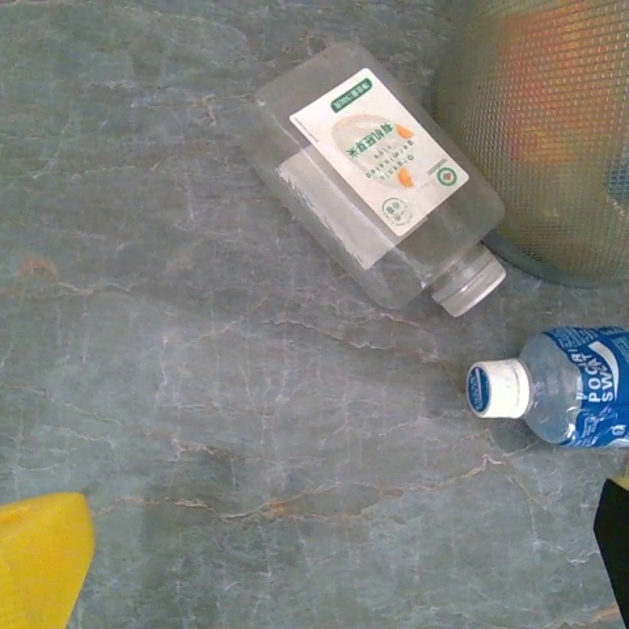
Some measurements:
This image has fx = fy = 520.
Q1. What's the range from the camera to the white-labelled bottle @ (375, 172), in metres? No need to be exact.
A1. 0.27 m

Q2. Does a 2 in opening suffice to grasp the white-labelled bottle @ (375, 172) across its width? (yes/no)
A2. no

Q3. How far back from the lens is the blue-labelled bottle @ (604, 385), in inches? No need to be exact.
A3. 10 in

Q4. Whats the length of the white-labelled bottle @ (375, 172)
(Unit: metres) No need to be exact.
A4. 0.16 m

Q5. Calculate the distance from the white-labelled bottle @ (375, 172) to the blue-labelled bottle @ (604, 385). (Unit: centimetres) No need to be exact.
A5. 16 cm

